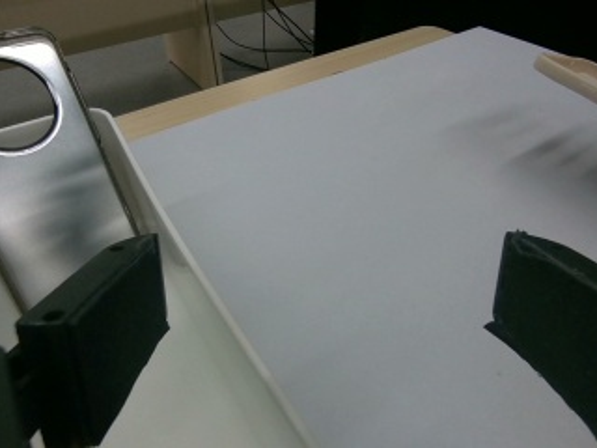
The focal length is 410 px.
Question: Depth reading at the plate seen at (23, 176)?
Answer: 236 millimetres

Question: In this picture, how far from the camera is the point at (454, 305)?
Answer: 261 millimetres

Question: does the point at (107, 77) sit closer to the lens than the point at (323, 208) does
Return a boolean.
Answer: False

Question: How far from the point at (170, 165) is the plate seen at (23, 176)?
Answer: 145 millimetres

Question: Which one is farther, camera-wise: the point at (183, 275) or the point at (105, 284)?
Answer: The point at (183, 275)

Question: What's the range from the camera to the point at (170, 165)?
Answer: 372 millimetres

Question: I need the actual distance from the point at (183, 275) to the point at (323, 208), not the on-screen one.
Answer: 152 millimetres

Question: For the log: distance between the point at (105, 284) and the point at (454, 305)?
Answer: 235 millimetres

